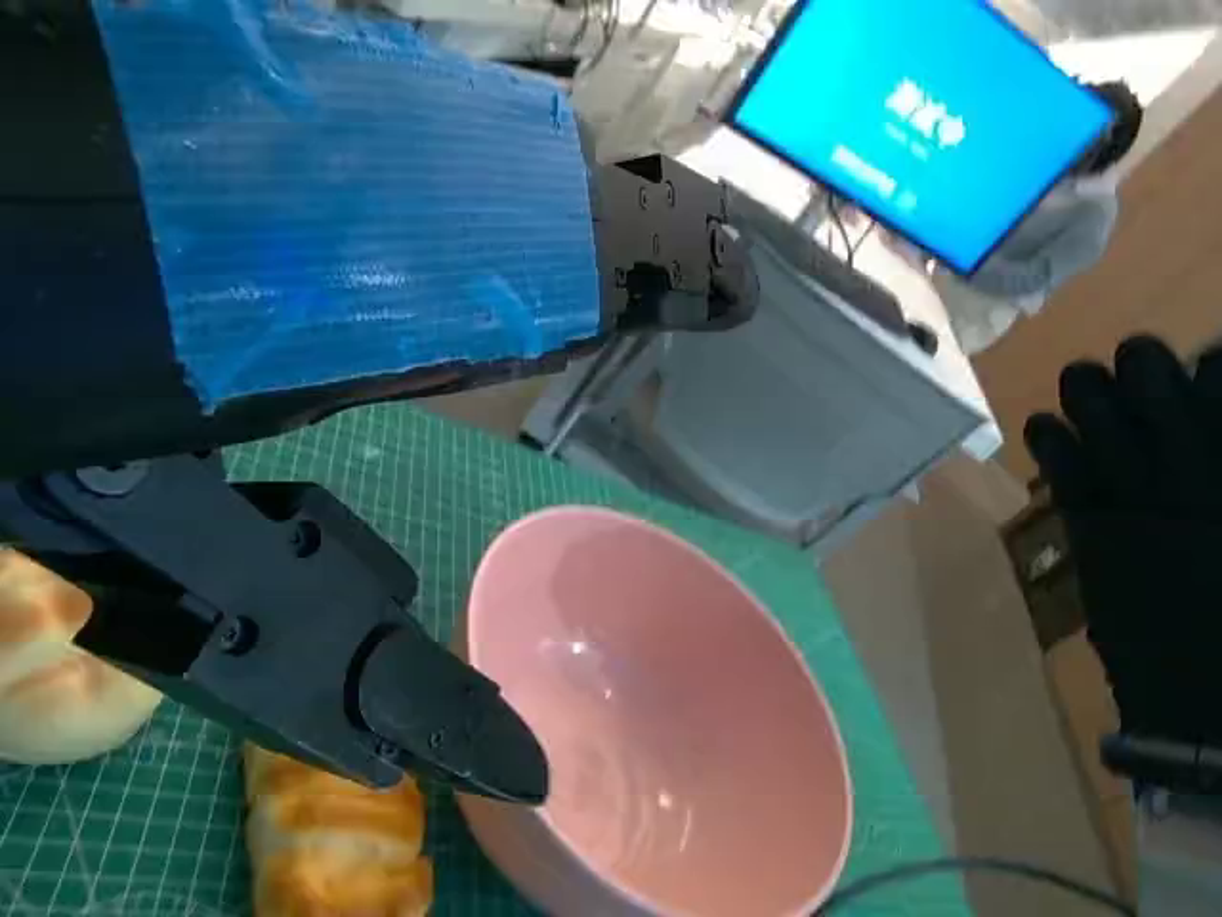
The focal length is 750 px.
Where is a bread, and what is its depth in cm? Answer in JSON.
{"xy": [333, 845], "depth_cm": 24.3}
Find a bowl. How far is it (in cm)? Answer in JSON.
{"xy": [676, 711], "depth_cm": 40.0}
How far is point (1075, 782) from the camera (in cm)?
213.8
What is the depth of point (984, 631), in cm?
250.6
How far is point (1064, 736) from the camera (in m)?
2.289
